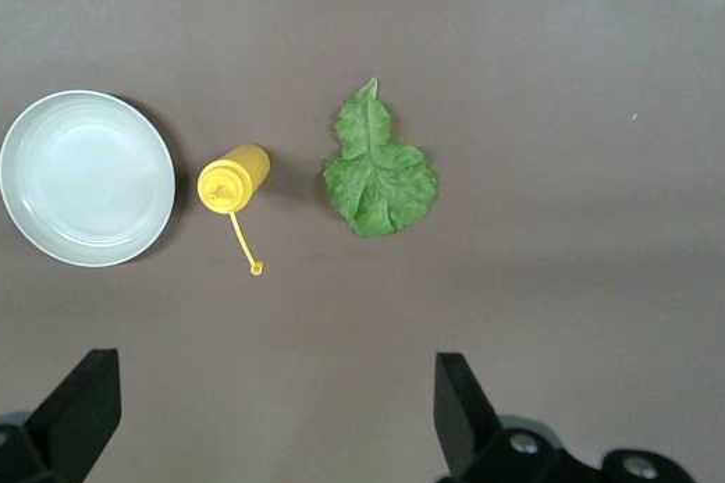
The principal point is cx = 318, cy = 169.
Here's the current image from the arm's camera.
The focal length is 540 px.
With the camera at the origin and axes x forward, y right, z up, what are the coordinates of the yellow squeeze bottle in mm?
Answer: (449, -74, -9)
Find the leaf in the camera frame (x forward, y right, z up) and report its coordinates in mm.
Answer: (581, 72, -13)
